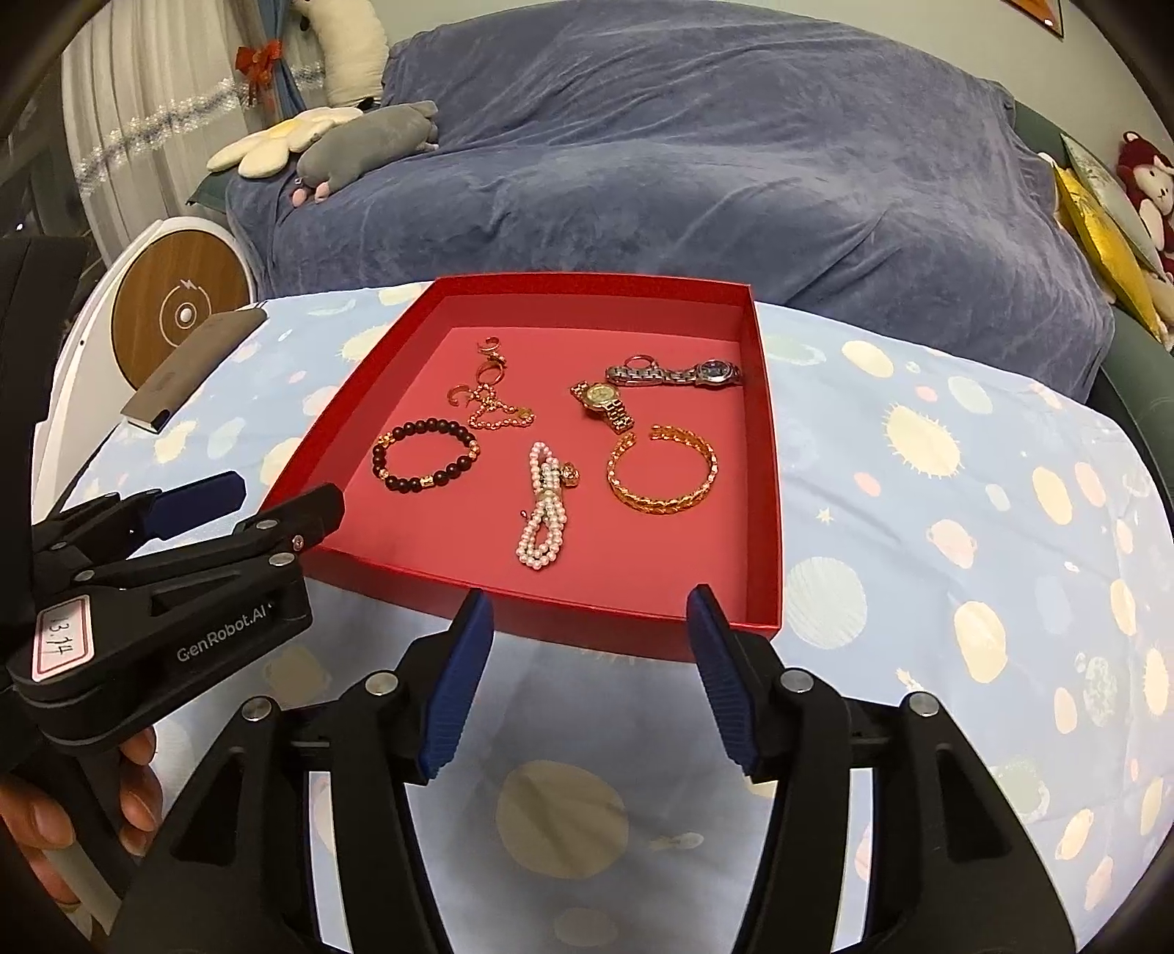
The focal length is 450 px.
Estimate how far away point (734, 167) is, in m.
0.66
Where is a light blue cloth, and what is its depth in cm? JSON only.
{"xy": [621, 833], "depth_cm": 13.4}
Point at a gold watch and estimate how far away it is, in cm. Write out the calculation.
Pixel: (601, 395)
Edges: (585, 381), (631, 428)
Span in the image = sqrt((631 - 585)^2 + (428 - 381)^2) = 66 px
Real span: about 4.1 cm
Depth = focal length * real span / span in the image = 450 * 4.1 / 66 = 28.0 cm
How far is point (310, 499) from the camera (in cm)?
13.6
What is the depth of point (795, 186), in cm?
61.9
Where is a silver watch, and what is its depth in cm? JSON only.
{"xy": [642, 369], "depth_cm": 29.4}
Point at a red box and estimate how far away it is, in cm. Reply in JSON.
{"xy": [625, 571], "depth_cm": 20.9}
